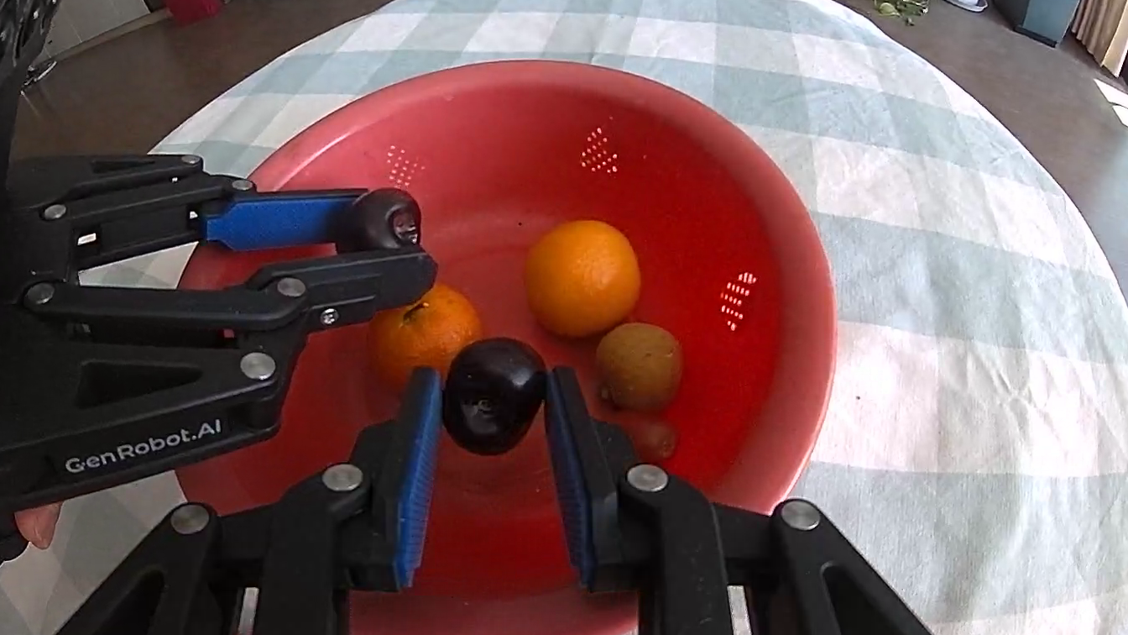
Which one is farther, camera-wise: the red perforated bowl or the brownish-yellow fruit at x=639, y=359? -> The red perforated bowl
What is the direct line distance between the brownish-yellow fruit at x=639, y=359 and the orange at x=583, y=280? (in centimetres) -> ~3 cm
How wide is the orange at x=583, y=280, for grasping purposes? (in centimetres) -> ~4 cm
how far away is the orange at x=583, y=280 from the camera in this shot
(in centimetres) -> ~16 cm
